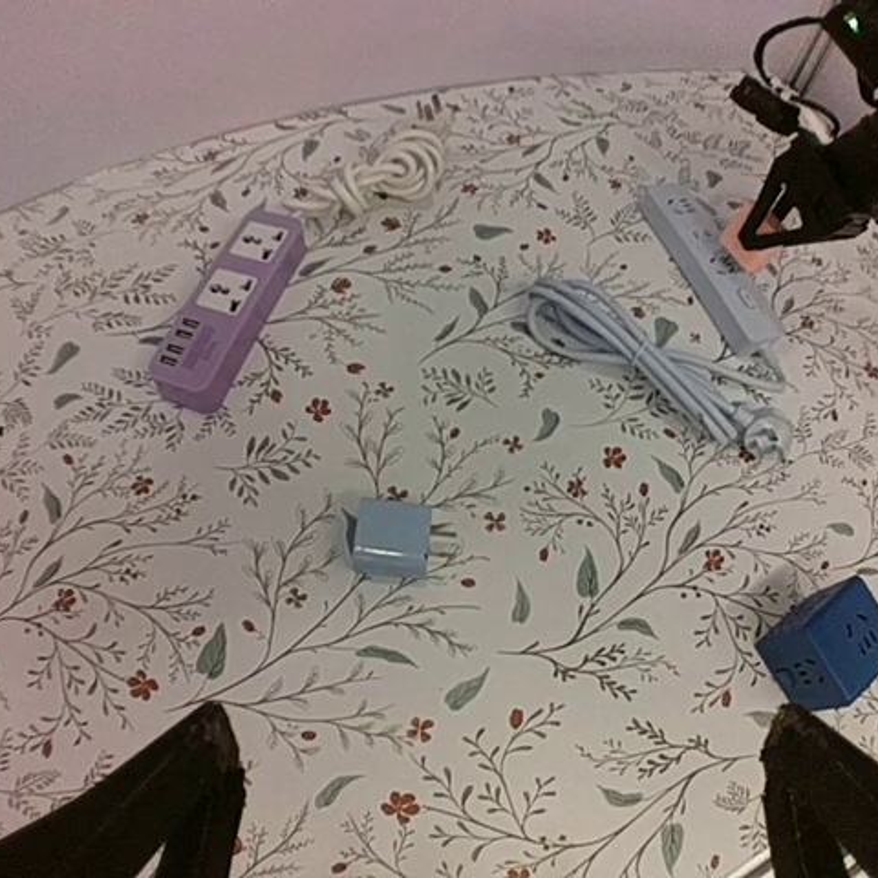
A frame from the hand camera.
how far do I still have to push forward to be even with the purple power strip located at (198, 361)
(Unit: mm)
approximately 288 millimetres
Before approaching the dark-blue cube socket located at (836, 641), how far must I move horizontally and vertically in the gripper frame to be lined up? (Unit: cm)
19.4 centimetres to the right; 15.5 centimetres down
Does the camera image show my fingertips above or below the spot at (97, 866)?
above
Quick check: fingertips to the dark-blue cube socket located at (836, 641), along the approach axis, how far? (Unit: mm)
approximately 170 millimetres
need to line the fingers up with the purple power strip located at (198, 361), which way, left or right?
left
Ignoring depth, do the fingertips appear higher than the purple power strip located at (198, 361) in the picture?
no
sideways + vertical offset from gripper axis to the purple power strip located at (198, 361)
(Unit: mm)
194 millimetres to the left; 27 millimetres down
